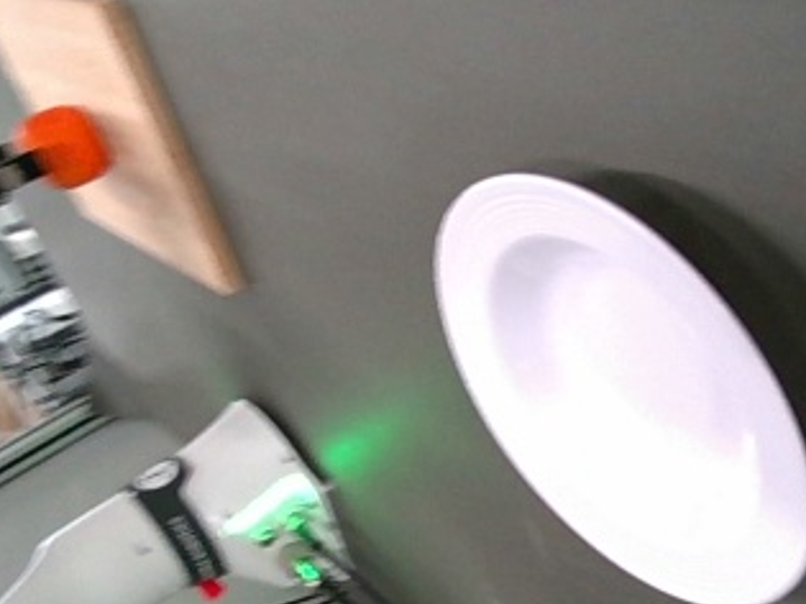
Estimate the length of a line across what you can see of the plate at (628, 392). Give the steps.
Physical size ≈ 21.1 cm
Edge pixels: (472, 186), (779, 596)
Size in pixels = √((779 − 472)² + (596 − 186)²) = 512 px
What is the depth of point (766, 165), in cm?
33.9
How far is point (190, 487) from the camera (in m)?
0.92
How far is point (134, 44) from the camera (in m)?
0.69
